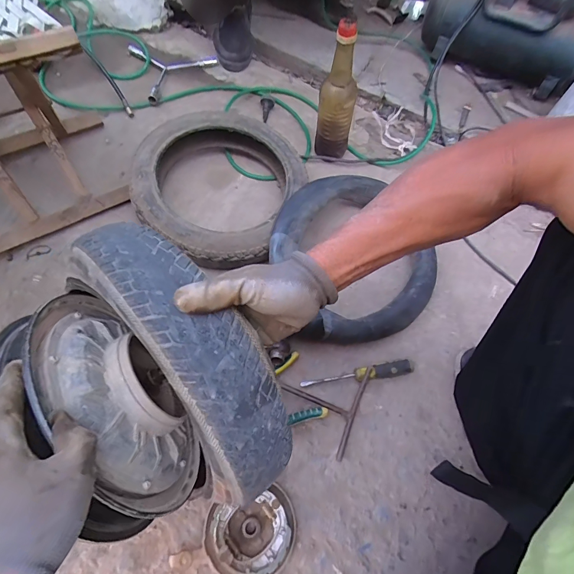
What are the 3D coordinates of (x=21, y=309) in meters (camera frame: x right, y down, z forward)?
(-0.470, 0.040, 0.610)

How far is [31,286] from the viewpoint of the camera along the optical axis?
631 millimetres

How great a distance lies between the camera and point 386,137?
0.88 metres

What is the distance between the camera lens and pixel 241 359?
11.23 inches

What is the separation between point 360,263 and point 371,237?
2.6 centimetres

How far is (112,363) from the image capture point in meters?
0.35

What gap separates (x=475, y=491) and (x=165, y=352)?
1.192 feet

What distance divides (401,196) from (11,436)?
1.197ft

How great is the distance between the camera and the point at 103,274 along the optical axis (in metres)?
0.29

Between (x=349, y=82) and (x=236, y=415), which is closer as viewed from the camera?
(x=236, y=415)

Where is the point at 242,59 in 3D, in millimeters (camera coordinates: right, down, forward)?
(-119, -607, 918)

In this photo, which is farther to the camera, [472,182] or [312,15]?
[312,15]

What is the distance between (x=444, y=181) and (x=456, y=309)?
1.444 feet

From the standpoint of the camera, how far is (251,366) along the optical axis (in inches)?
11.42

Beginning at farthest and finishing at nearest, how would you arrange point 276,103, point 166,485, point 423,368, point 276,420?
point 276,103 > point 423,368 > point 166,485 > point 276,420

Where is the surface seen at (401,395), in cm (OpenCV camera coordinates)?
(19.5, 18.5, 58.7)

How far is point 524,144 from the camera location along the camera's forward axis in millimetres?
287

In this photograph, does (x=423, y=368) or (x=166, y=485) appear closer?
(x=166, y=485)

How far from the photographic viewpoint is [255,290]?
0.939 ft

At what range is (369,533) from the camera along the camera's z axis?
19.61 inches

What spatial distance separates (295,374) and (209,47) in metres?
0.93

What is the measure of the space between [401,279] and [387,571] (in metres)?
0.46

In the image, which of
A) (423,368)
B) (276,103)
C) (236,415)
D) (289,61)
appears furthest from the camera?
(289,61)
